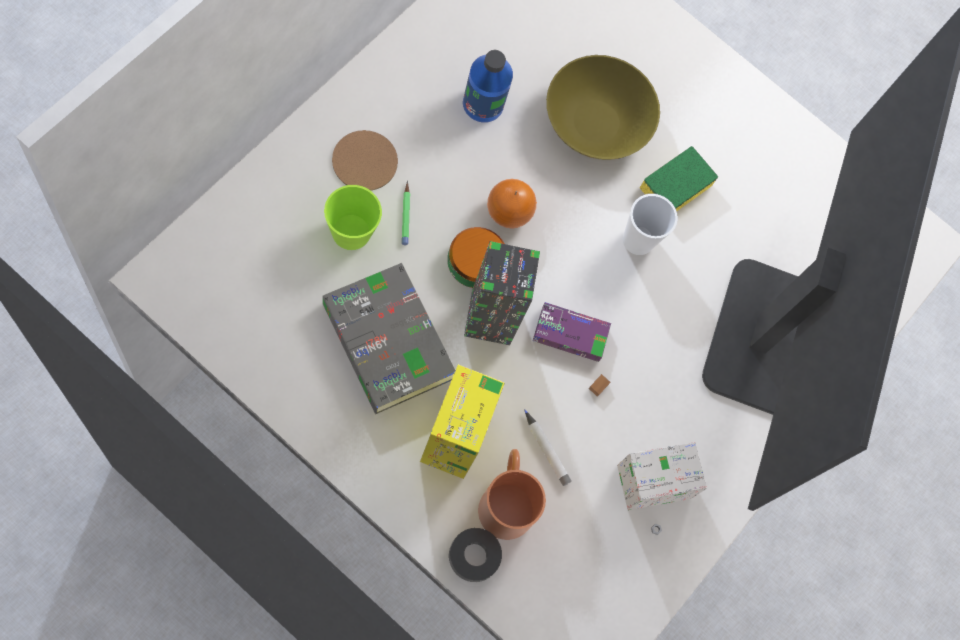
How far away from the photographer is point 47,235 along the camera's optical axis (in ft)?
8.746

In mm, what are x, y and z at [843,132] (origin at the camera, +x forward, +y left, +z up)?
(2984, -836, 431)

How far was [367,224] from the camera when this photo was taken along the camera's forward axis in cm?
188.7

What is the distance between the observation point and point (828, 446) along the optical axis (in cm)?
144.7

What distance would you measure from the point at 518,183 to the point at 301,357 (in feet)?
1.310

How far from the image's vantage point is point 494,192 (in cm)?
187.5

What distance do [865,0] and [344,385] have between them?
1911 millimetres

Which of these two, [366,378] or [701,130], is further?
[701,130]

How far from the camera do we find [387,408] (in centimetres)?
180.8

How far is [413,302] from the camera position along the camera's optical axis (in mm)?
1826

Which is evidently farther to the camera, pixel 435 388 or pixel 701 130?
pixel 701 130

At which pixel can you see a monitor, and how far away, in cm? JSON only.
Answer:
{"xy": [838, 288], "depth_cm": 164.5}

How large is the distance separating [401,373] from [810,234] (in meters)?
0.673

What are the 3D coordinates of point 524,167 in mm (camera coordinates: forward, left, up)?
(1954, -67, 230)

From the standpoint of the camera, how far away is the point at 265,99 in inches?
75.46

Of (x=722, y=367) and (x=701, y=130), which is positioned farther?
(x=701, y=130)

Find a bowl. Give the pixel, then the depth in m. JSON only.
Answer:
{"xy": [603, 107], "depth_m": 1.999}

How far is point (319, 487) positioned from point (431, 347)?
857 mm

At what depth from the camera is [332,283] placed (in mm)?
1857
